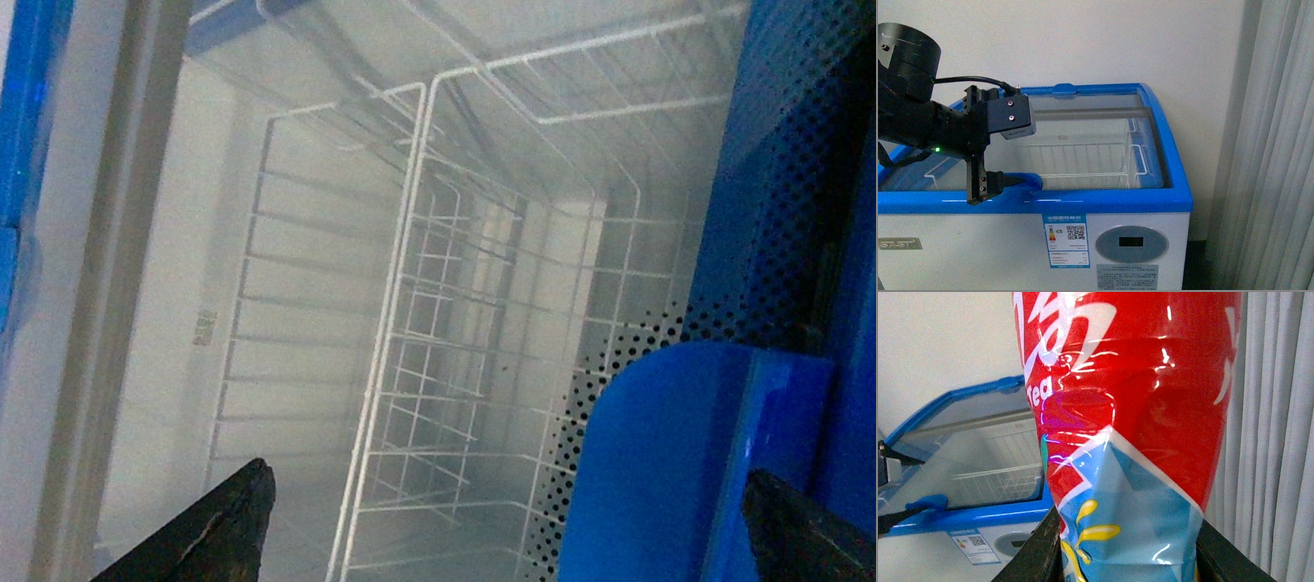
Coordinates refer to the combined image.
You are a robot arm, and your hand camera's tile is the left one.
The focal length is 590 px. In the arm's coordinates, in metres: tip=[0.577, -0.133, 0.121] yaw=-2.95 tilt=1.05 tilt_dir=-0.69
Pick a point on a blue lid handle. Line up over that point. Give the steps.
Blue lid handle: pixel (673, 512)
Going straight down, the gripper lands at: (599, 484)
Offset right in the picture: about 0.015 m
Offset up in the picture: about -0.005 m
Picture right, in the arm's axes = (cos(yaw), sin(yaw)) = (cos(-2.95), sin(-2.95)) = (-0.982, -0.190)
Picture up, in the arm's axes = (-sin(yaw), cos(yaw)) = (0.190, -0.982)
Move = offset right * picture right + offset up * picture up = 0.015 * (-0.982, -0.190) + (-0.005) * (0.190, -0.982) = (-0.016, 0.002) m
New position = tip + move = (0.577, -0.133) + (-0.016, 0.002) = (0.561, -0.131) m
Distance to move = sqrt((-0.016)^2 + 0.002^2) = 0.016 m
Lined up before the move (within 0.02 m)? 0.016 < 0.02, so yes
